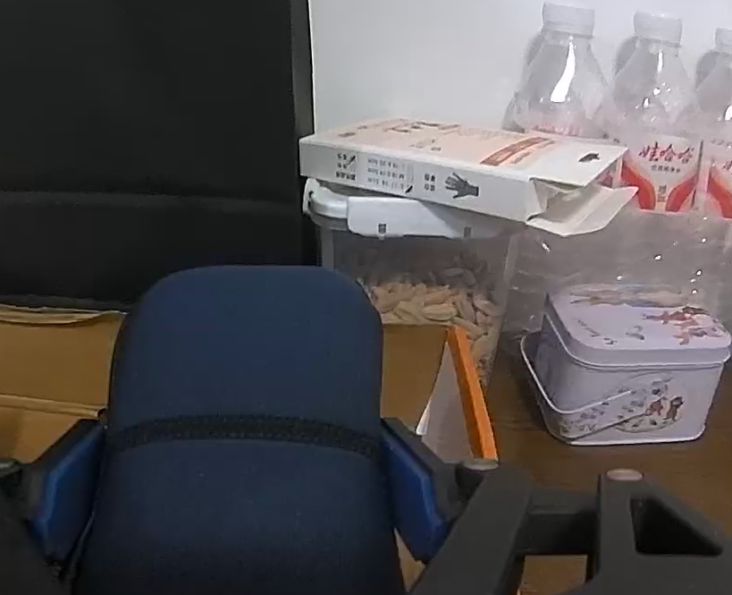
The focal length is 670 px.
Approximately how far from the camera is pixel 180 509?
102 millimetres

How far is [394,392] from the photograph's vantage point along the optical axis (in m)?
0.34

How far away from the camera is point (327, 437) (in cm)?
11.7

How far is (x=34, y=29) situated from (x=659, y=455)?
16.10 inches

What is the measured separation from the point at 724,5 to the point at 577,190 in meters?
0.23

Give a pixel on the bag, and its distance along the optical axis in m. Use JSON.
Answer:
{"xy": [95, 49], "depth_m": 0.294}

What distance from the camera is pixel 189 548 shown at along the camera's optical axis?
9.8 cm

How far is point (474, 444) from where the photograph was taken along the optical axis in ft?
0.83

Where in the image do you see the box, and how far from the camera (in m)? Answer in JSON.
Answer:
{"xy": [24, 345], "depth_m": 0.336}

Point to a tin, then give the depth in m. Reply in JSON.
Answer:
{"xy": [632, 362], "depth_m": 0.334}

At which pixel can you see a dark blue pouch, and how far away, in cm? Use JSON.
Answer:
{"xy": [247, 435], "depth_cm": 11.2}

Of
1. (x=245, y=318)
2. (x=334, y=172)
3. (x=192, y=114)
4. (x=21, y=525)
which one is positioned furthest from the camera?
(x=334, y=172)

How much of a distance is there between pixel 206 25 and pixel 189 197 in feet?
0.28

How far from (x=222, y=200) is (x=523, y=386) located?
8.46 inches

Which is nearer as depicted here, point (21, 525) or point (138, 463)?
point (21, 525)

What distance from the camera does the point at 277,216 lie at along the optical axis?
0.32 m

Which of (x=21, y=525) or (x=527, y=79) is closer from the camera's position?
(x=21, y=525)

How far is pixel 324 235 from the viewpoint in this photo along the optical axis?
0.34 meters

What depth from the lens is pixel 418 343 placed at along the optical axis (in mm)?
330

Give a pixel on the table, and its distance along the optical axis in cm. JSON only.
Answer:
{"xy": [715, 483], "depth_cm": 32.3}

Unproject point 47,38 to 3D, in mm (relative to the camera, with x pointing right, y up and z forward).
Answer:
(-157, 133, 292)

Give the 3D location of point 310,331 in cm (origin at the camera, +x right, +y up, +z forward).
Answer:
(-1.1, -0.7, 13.4)
